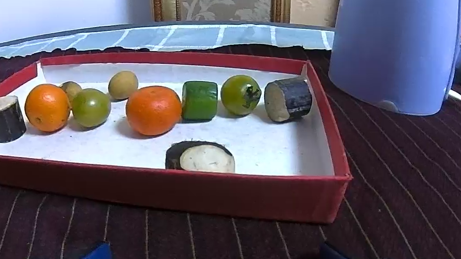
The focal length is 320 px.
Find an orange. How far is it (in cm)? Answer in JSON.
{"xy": [153, 107], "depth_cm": 22.6}
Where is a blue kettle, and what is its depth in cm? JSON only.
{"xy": [398, 52], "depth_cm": 25.8}
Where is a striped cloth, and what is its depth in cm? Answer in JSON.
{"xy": [442, 187], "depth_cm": 18.6}
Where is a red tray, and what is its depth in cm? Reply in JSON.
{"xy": [304, 149], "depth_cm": 22.6}
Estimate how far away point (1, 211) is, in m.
0.175
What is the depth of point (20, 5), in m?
0.769
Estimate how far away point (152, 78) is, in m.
0.324
